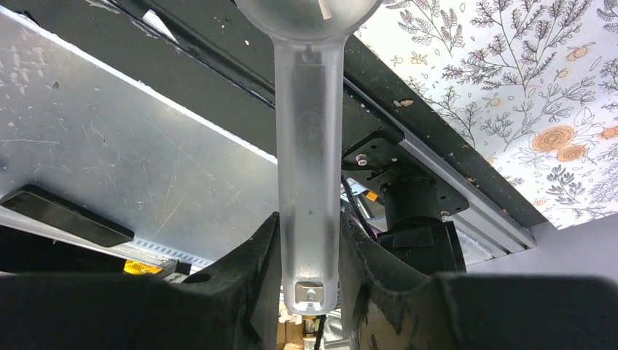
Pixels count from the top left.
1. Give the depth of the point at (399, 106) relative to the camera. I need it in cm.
32.9 cm
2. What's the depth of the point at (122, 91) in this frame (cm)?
29.6 cm
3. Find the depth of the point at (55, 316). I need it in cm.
3.1 cm
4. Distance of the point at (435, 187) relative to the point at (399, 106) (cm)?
11.8 cm
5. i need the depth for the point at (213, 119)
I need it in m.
0.321 m
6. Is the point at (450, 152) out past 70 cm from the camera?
No
